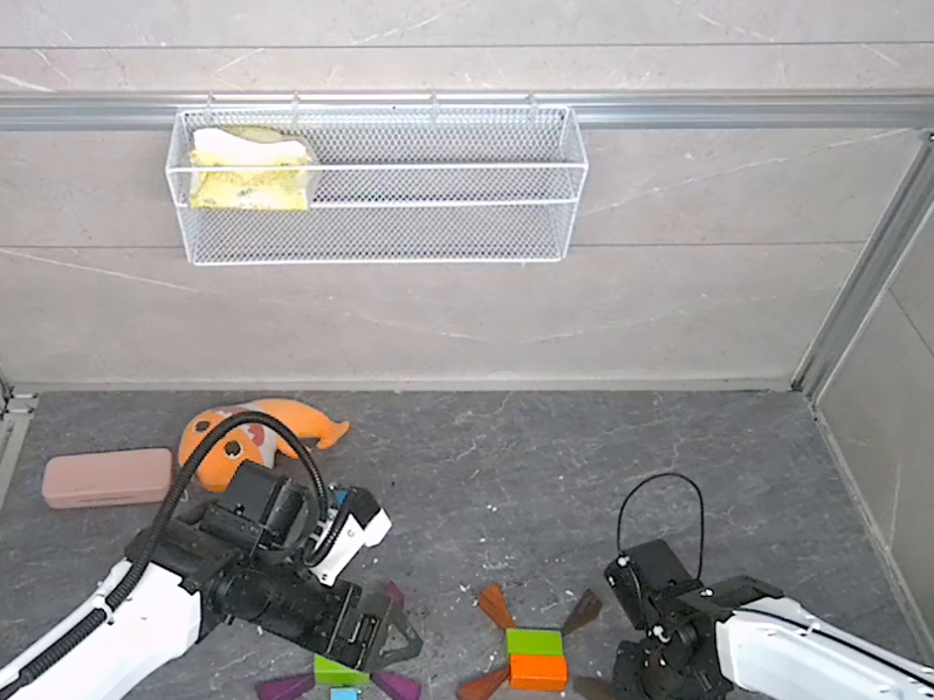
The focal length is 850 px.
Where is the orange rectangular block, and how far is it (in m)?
(528, 672), 0.917 m
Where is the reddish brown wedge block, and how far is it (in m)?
(474, 692), 0.912 m
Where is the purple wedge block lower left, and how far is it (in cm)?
(274, 692), 91.9 cm
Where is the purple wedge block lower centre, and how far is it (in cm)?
(407, 693), 92.0 cm
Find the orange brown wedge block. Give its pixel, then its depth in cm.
(490, 601), 98.8 cm
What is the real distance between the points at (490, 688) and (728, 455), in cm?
49.3
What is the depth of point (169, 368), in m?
1.246
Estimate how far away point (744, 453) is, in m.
1.163
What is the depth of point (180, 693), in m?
0.941
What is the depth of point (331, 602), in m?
0.718
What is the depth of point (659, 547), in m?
0.761
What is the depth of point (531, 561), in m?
1.048
